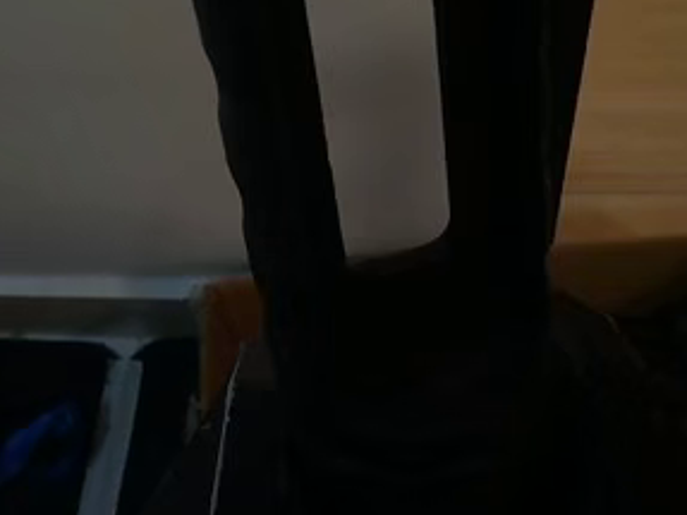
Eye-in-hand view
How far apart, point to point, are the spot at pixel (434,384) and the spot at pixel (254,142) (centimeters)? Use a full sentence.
In the real scene, the spot at pixel (434,384) and the spot at pixel (254,142) are separated by 2.2 cm, point to point.
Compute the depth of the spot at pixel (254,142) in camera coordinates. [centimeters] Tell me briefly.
The spot at pixel (254,142) sits 6.5 cm from the camera.
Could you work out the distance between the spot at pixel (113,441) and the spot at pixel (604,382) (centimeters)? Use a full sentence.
From the spot at pixel (113,441) to the spot at pixel (604,382) it is 74.0 cm.
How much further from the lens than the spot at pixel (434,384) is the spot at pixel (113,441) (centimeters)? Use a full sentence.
The distance from the camera to the spot at pixel (113,441) exceeds that to the spot at pixel (434,384) by 70.4 cm.
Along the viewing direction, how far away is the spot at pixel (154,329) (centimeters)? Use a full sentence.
Seen from the camera, the spot at pixel (154,329) lies at a depth of 79.7 cm.
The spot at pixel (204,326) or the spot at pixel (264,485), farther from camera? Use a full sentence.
Between the spot at pixel (204,326) and the spot at pixel (264,485), the object deeper in the scene is the spot at pixel (204,326).
